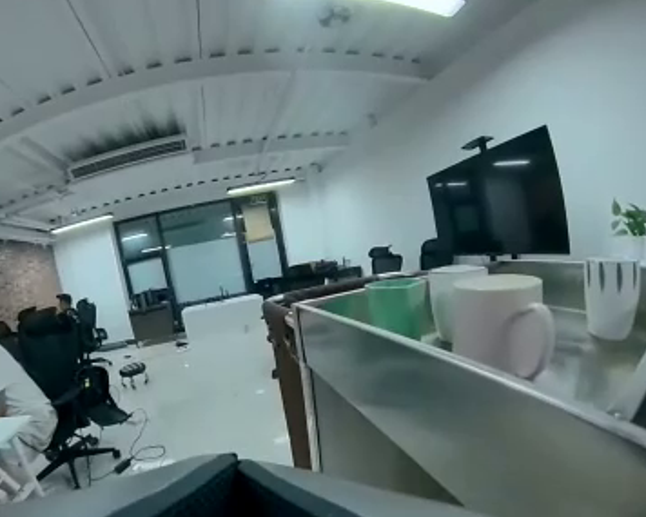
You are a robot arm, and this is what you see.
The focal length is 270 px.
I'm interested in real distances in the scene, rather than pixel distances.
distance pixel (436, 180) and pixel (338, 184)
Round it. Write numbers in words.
two hundred sixty-four centimetres
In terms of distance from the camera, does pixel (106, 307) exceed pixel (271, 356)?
yep
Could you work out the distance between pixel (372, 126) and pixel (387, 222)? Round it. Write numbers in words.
one hundred twenty-six centimetres
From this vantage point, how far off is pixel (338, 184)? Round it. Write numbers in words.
four hundred eighty-eight centimetres
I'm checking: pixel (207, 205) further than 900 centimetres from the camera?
nope
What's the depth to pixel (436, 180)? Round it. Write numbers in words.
two hundred thirty-nine centimetres
